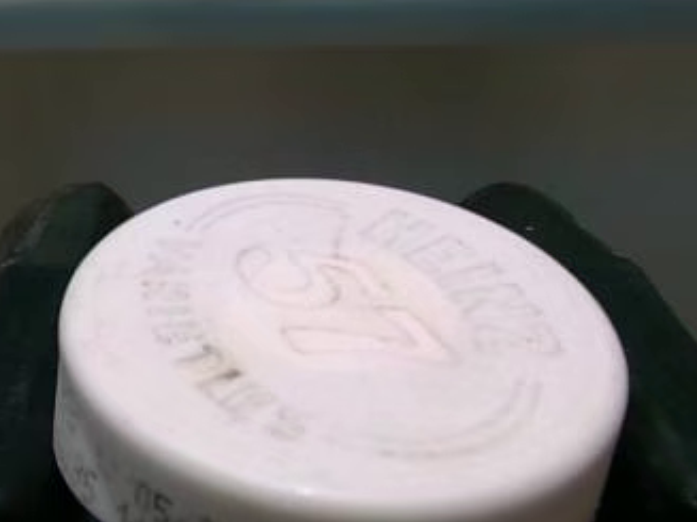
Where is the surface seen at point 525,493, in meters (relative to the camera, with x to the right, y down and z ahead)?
(0.010, 0.014, 0.055)

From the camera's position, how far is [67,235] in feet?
0.239

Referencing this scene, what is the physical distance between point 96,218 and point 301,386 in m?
0.030

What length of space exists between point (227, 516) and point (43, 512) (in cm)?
1.3

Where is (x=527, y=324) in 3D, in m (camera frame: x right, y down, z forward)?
(0.012, 0.004, 0.064)

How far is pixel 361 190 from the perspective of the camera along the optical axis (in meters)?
0.075

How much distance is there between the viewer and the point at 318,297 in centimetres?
6.3

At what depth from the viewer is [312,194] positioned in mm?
73

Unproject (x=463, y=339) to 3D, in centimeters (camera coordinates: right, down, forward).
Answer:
(0.8, 0.5, 6.2)

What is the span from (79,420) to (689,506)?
39 mm

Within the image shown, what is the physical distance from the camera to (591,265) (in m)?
0.076

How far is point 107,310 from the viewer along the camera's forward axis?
5.9 cm

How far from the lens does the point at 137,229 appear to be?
0.218 ft

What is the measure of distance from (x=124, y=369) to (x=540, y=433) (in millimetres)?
27

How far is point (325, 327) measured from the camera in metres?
0.061

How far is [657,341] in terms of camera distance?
2.69 inches

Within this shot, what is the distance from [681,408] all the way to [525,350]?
0.037ft
